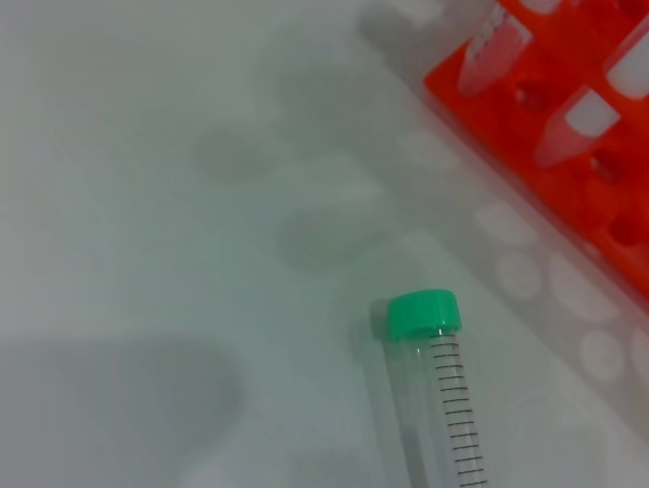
[request] Depth to the spot at (607,21), please. [cm] Just the number.
[reply] 27.4
[request] Could you estimate how far the spot at (545,141) is from the camera, in cm? Just the number.
[reply] 22.4
[request] how far away is the spot at (331,479) from the camera in this shot
[cm] Just the number.
[reply] 18.2
[request] Find the depth of the spot at (304,98). [cm] Just the number.
[reply] 22.8
[request] Compute the norm of the vector from the spot at (304,98) to the spot at (331,479). [cm] Just the number.
[reply] 11.9
[request] How far does the spot at (328,425) sit from the spot at (44,411), in cm? Just the number.
[reply] 7.2
[request] So how far away from us is the spot at (568,423) in this picture, in cm? Just the number.
[reply] 20.9
